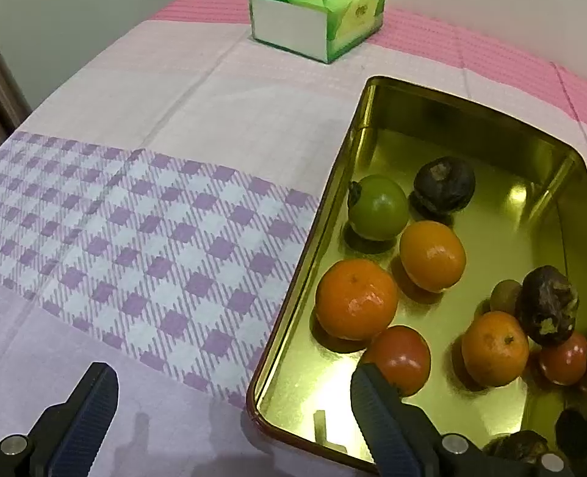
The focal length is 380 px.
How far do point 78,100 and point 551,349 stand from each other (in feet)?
1.442

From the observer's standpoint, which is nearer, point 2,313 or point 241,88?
point 2,313

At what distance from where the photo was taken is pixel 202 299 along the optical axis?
20.0 cm

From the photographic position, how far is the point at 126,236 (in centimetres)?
22.4

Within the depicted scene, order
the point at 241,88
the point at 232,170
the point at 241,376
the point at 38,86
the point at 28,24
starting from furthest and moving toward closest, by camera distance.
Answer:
the point at 38,86 → the point at 28,24 → the point at 241,88 → the point at 232,170 → the point at 241,376

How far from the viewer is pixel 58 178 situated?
25.6 centimetres

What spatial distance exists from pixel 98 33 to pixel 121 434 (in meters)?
0.791

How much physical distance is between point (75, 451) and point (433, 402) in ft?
0.543

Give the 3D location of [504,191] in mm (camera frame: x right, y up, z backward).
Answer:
(163, 38, -255)

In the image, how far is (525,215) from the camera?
243 millimetres

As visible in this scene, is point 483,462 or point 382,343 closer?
point 483,462

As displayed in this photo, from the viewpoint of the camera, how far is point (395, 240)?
8.91 inches

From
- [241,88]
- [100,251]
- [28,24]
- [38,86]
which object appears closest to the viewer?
[100,251]

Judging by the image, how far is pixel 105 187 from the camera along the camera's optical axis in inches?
9.78

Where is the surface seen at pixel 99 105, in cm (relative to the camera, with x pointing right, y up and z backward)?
(-18.1, 13.3, -31.2)

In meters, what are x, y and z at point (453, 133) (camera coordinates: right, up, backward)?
(0.124, 0.081, -0.262)

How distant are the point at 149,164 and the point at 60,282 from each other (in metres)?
0.108

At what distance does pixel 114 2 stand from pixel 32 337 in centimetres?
67.7

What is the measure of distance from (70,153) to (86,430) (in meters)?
0.269

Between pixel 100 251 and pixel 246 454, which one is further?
pixel 100 251

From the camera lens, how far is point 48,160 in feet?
0.881

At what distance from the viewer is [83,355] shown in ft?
0.579

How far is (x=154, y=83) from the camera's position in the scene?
0.329 meters
